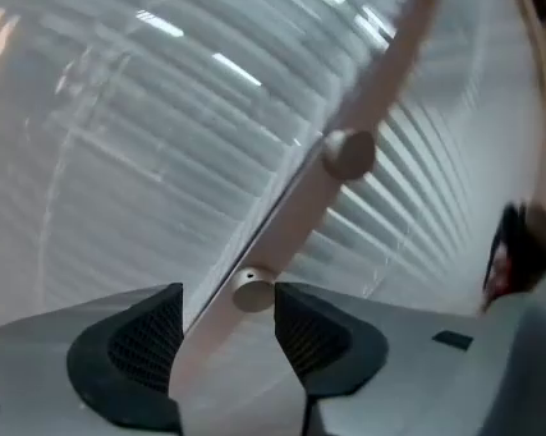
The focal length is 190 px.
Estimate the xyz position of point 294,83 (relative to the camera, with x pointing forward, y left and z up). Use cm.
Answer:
(11.9, -1.9, 9.4)

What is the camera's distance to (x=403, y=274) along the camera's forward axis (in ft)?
0.863

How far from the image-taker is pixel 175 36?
80 millimetres

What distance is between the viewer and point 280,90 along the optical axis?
4.68 inches

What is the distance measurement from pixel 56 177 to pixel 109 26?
130 millimetres

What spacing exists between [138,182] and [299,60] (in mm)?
150

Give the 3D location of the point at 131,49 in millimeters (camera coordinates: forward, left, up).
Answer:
(74, 87, 109)

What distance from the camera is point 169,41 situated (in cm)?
8.1

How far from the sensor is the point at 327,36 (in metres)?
0.113

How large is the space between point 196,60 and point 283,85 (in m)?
0.062

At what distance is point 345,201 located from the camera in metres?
0.153

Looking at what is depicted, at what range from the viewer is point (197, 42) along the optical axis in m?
0.087

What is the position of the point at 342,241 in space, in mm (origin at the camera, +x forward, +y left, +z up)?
(164, -58, -20)

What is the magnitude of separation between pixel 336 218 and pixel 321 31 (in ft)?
0.475

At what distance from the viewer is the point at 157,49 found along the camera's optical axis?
80 mm

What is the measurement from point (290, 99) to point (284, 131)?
24 mm

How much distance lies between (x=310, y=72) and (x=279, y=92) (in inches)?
1.16

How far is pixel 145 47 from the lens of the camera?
0.252 feet
